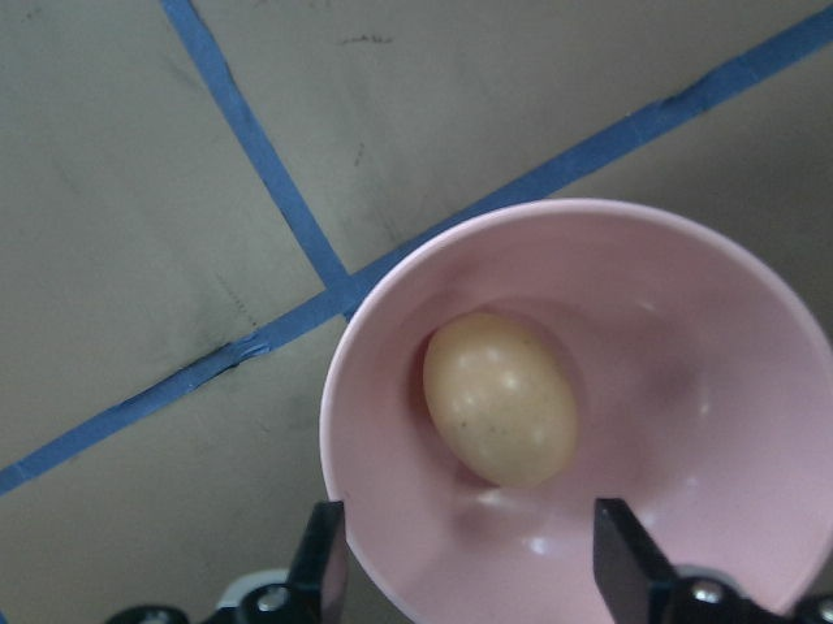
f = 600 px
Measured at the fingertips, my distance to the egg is 42 mm.
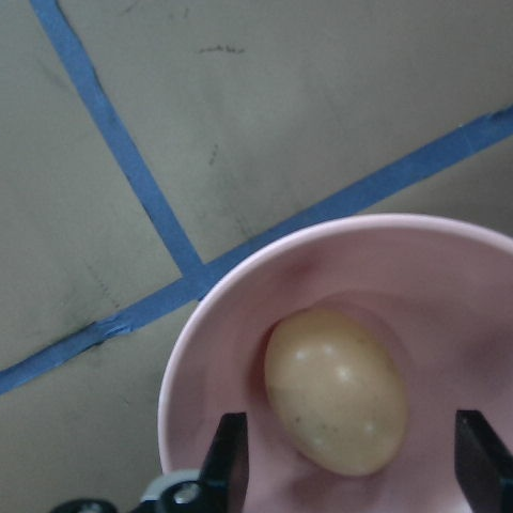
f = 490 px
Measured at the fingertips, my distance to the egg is 18 mm.
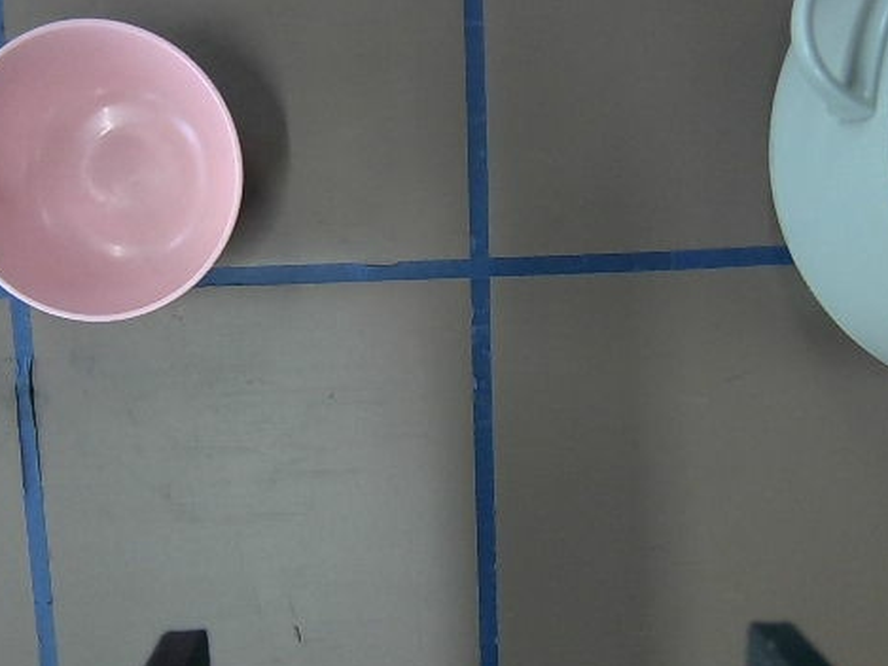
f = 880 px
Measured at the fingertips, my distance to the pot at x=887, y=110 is 258 mm.
